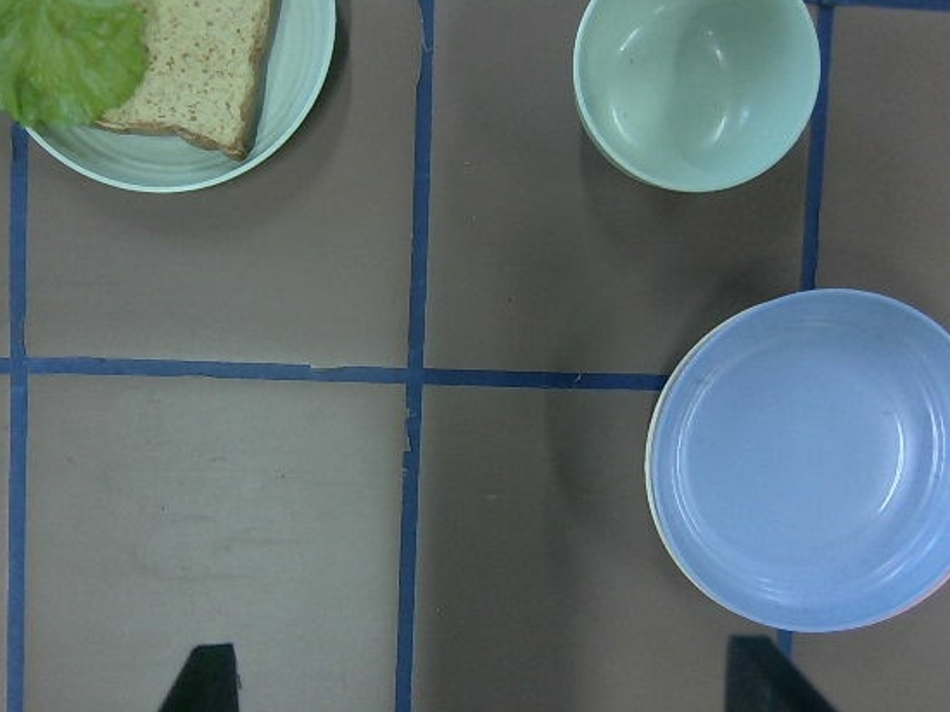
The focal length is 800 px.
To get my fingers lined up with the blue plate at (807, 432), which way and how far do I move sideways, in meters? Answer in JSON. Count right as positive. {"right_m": 0.230}
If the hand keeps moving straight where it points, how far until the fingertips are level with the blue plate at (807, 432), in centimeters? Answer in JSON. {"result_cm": 33.2}
